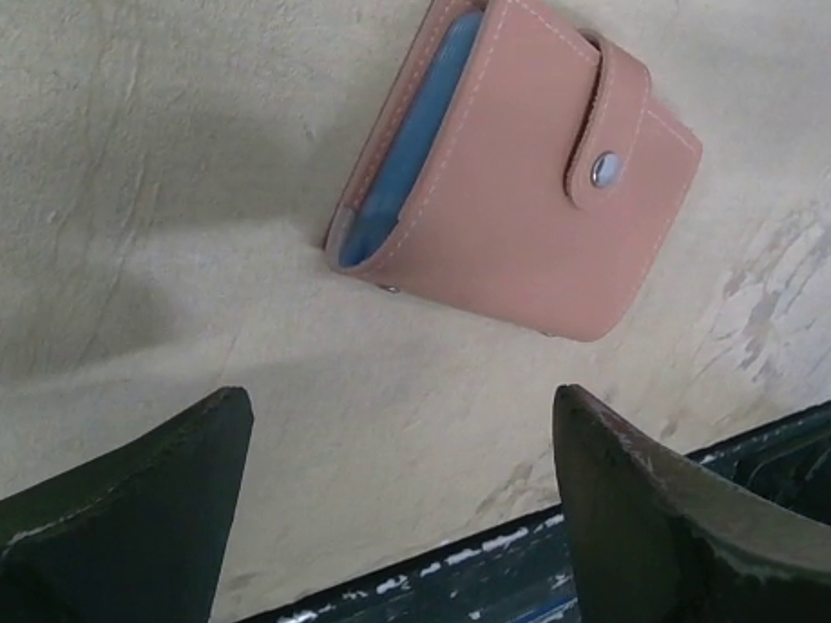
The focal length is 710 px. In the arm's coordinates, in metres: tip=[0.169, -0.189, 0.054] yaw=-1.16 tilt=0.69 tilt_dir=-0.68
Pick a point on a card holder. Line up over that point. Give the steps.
Card holder: pixel (540, 207)
Spot straight below the gripper: (302, 308)
Offset right in the image ≈ 0.057 m
Offset up in the image ≈ 0.021 m
Image right, in the arm's axes = (cos(yaw), sin(yaw)) = (cos(-1.16), sin(-1.16)) = (0.399, -0.917)
Image up, in the arm's axes = (-sin(yaw), cos(yaw)) = (0.917, 0.399)
Move = offset right × image right + offset up × image up = 0.057 × (0.399, -0.917) + 0.021 × (0.917, 0.399) = (0.042, -0.044) m
Target = tip + move = (0.169, -0.189) + (0.042, -0.044) = (0.211, -0.233) m
Distance to move = √(0.042² + (-0.044)²) = 0.061 m
Lined up before the move (within 0.02 m)? 0.061 ≥ 0.02, so no
